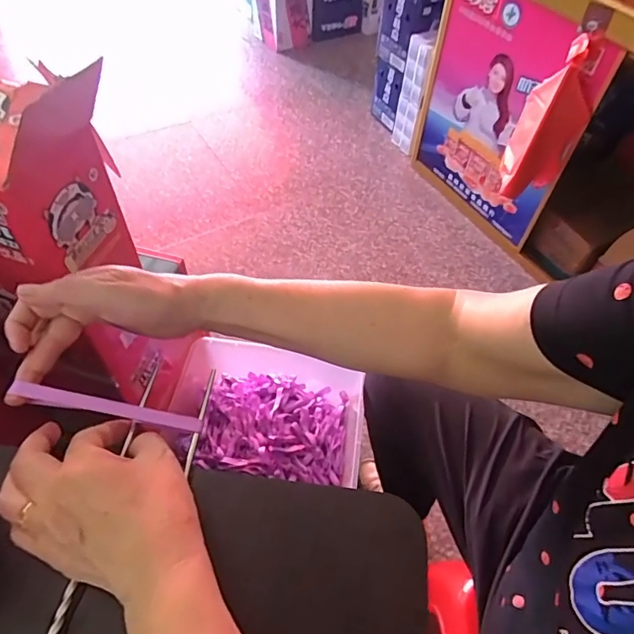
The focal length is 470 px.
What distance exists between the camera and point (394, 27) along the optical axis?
72.51 inches

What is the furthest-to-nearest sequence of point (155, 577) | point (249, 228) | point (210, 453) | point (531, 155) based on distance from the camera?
point (249, 228) > point (531, 155) > point (210, 453) > point (155, 577)

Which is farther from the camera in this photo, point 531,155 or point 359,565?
point 531,155

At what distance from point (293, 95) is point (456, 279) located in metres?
1.357

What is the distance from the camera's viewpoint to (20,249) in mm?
394

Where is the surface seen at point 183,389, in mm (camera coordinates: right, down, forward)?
(-239, 130, 858)

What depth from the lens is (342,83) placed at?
232.3 centimetres

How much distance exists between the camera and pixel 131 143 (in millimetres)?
2003

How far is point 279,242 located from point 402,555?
4.444ft

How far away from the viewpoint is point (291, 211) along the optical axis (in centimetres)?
171.2

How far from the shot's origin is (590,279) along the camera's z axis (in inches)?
10.96

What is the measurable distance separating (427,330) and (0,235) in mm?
352

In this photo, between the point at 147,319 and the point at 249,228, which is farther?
the point at 249,228

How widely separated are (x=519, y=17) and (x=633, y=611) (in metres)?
1.467

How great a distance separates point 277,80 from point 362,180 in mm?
945

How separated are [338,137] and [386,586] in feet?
6.649

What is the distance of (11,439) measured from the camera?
20.39 inches

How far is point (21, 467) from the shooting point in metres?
0.305

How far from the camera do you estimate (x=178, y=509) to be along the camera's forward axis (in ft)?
0.916

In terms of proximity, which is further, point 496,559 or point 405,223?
point 405,223

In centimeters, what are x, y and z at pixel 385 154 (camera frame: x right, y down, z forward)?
(30.2, -71.1, 204.8)

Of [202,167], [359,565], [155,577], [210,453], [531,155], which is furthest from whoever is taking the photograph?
[202,167]

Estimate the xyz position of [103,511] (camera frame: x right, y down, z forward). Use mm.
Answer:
(-119, 109, 268)
